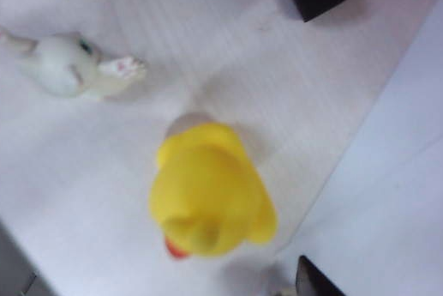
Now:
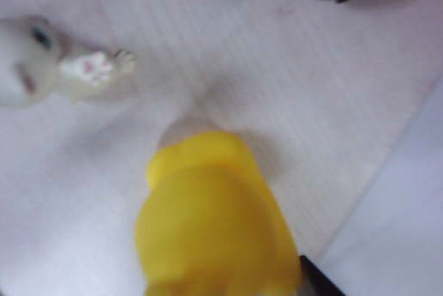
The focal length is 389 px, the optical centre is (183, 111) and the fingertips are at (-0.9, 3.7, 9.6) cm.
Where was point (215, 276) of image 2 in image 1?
[212, 218]
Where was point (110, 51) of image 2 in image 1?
[134, 57]
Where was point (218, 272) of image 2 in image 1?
[215, 216]
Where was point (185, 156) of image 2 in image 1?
[188, 142]
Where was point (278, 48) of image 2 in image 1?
[260, 58]
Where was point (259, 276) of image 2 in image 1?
[244, 223]
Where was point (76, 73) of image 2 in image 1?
[112, 71]
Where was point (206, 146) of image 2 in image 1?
[204, 133]
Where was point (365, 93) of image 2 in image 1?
[329, 94]
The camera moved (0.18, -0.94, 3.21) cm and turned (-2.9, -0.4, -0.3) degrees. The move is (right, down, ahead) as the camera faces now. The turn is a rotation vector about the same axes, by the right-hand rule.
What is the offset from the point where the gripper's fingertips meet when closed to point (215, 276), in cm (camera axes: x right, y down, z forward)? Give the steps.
Same point in image 1: (212, 218)
Lens distortion: small
Without the rotation = (212, 218) rotated by (2.9, 0.4, 0.3) degrees = (214, 197)
Shift in y = 197 − 276 = -79 px
Pixels from centre = 197 − 111 = 86 px
Depth = (focal length × move down − pixels from centre × move ahead) ÷ shift = (389 × (-0.94) − 86 × 3.21) ÷ (-79) = (-365.66 − 276.06) ÷ (-79) = -641.72 ÷ (-79) = 8.1 cm
Right of the camera = (x − centre x) × depth ÷ focal length = (215 − 183) × 8.1 ÷ 389 = 0.7 cm
Down from the camera = (y − centre y) × depth ÷ focal length = (276 − 111) × 8.1 ÷ 389 = 3.4 cm
From the fingertips = (right, down, depth) − fingertips = (0.7, 3.4, 8.1) − (-0.9, 3.7, 9.6) = (1.6, -0.3, -1.5) cm
Between the fingers? maybe
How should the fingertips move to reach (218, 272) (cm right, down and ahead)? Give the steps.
Same point in image 1: (215, 216)
Lens distortion: small
Without the rotation = (215, 216) rotated by (2.9, 0.4, 0.3) degrees = (217, 195)
Shift in y = 195 − 272 = -77 px
Pixels from centre = 195 − 111 = 84 px
Depth = (focal length × move down − pixels from centre × move ahead) ÷ shift = (389 × (-0.94) − 84 × 3.21) ÷ (-77) = (-365.66 − 269.64) ÷ (-77) = -635.3 ÷ (-77) = 8.3 cm
Right of the camera = (x − centre x) × depth ÷ focal length = (218 − 183) × 8.3 ÷ 389 = 0.7 cm
Down from the camera = (y − centre y) × depth ÷ focal length = (272 − 111) × 8.3 ÷ 389 = 3.4 cm
From the fingertips = (right, down, depth) − fingertips = (0.7, 3.4, 8.3) − (-0.9, 3.7, 9.6) = (1.6, -0.3, -1.3) cm
Between the fingers? yes
